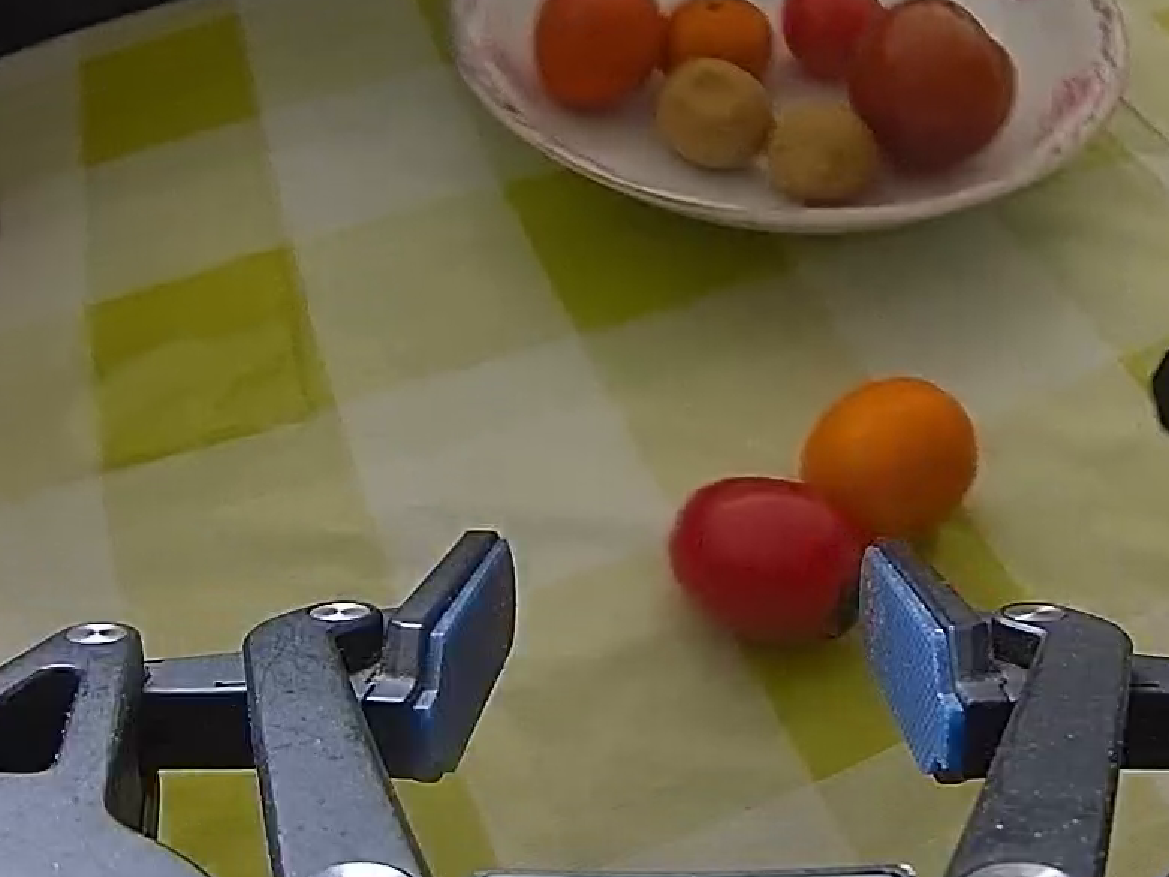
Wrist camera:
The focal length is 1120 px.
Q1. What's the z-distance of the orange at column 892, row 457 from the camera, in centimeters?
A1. 20.2 cm, roughly.

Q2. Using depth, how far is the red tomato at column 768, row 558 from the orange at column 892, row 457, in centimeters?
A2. The distance is about 3.1 cm.

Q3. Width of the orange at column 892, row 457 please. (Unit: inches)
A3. 1.2 in or so.

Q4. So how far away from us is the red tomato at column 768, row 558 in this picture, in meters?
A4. About 0.189 m.

